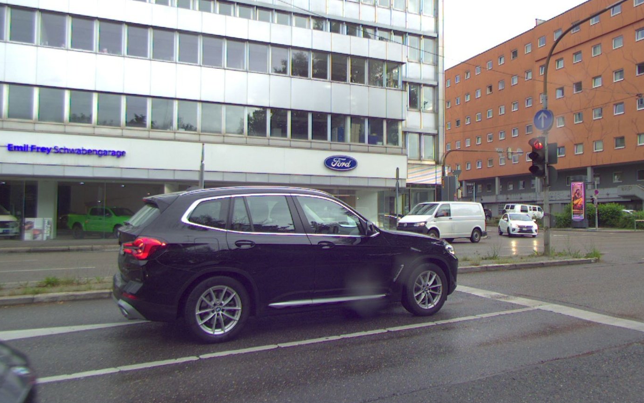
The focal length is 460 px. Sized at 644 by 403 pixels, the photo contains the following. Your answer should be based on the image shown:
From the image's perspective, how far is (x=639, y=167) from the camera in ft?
186

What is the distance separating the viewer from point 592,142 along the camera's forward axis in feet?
192

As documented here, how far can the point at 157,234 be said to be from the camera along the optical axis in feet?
15.6

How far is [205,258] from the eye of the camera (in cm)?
485

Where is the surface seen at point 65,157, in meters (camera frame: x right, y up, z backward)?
(-12.22, 1.99, -22.05)

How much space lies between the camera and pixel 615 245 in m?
16.7

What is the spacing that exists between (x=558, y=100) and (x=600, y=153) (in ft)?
32.5

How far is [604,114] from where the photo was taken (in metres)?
56.5

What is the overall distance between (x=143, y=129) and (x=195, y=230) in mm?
20265

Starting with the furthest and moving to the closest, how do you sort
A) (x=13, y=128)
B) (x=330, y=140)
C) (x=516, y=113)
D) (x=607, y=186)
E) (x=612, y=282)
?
(x=516, y=113)
(x=607, y=186)
(x=330, y=140)
(x=13, y=128)
(x=612, y=282)

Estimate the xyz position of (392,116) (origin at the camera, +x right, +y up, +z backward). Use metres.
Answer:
(4.45, 5.14, -28.83)

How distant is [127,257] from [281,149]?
21608 mm

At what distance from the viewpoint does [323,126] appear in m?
30.9

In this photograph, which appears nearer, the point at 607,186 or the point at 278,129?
the point at 278,129

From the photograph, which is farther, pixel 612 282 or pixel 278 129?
pixel 278 129

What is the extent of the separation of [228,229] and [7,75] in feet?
71.8

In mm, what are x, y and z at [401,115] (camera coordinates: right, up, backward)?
(5036, 5209, -28822)

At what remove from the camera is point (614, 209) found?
43.9 meters

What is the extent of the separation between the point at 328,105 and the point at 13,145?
15.9 m

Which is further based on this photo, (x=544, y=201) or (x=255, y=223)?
(x=544, y=201)

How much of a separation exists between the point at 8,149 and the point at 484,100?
232 feet

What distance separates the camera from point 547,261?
1192 centimetres

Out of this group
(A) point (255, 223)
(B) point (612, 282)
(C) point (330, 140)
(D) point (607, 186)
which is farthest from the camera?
(D) point (607, 186)
